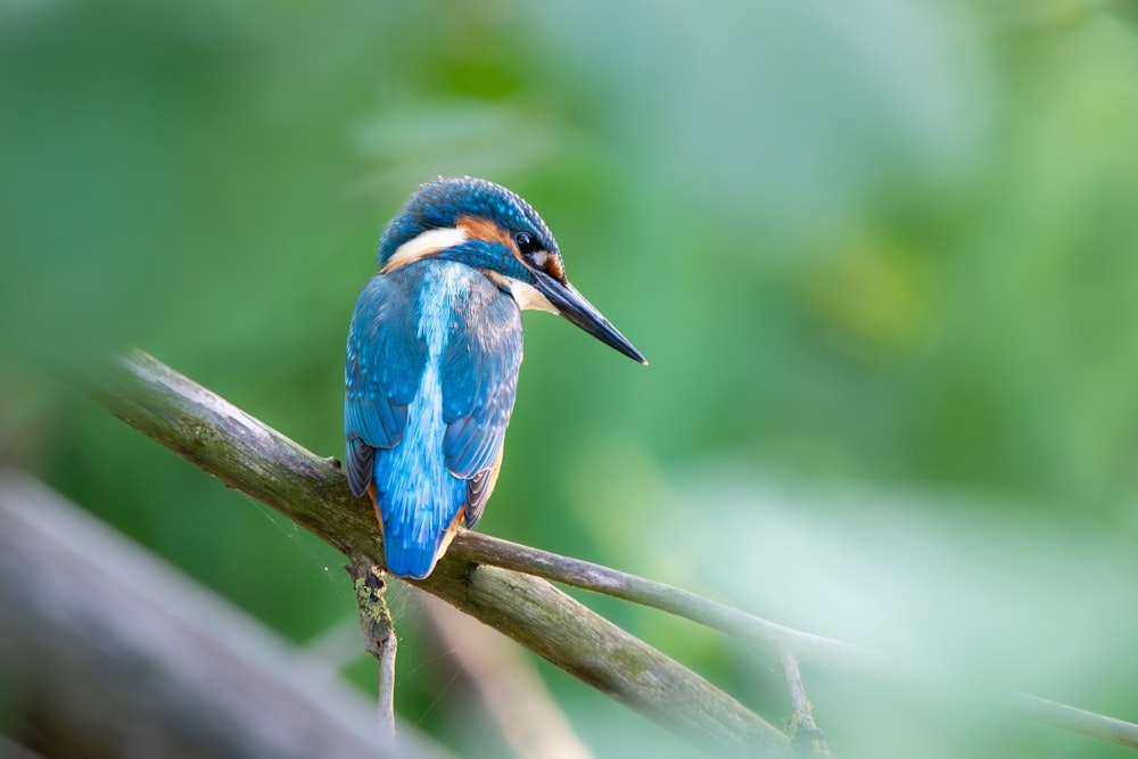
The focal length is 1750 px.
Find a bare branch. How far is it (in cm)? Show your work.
Position in the image: (377, 634)
Edge pixels: (365, 561), (393, 741)
Apparent size = sqrt((393 - 365)**2 + (741 - 561)**2) = 182 px
Actual size ~ 5.2 cm
Depth = focal length * actual size / apparent size = 1750 * 5.2 / 182 = 50.0 cm
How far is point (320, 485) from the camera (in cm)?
50.5
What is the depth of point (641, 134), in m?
0.257
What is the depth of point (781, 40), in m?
0.260
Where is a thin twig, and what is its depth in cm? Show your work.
Position in the image: (662, 599)
Edge pixels: (454, 541), (895, 663)
Apparent size = sqrt((895 - 454)**2 + (663 - 541)**2) = 458 px
Actual size ~ 11.8 cm
Depth = focal length * actual size / apparent size = 1750 * 11.8 / 458 = 45.1 cm
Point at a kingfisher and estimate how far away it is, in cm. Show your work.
Position in the image: (446, 357)
Edge pixels: (392, 572), (494, 183)
Apparent size = sqrt((494 - 392)**2 + (572 - 183)**2) = 402 px
Actual size ~ 13.0 cm
Depth = focal length * actual size / apparent size = 1750 * 13.0 / 402 = 56.6 cm
